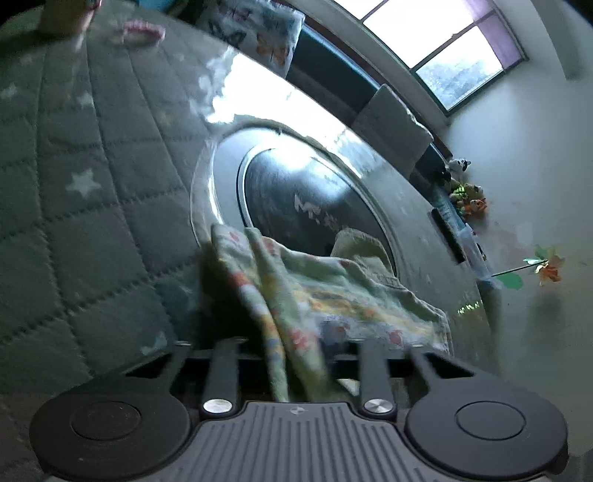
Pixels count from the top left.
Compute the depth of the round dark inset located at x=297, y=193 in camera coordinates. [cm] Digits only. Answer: 29.2
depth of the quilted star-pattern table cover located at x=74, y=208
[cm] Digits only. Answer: 12.4
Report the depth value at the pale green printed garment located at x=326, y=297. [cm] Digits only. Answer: 19.1
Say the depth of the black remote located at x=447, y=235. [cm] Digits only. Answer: 67.6
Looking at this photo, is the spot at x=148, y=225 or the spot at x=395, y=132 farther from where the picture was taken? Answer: spot at x=395, y=132
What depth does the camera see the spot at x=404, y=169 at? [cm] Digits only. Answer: 190.7
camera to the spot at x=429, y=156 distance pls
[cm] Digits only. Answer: 195.7
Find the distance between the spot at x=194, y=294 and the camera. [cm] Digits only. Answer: 15.8
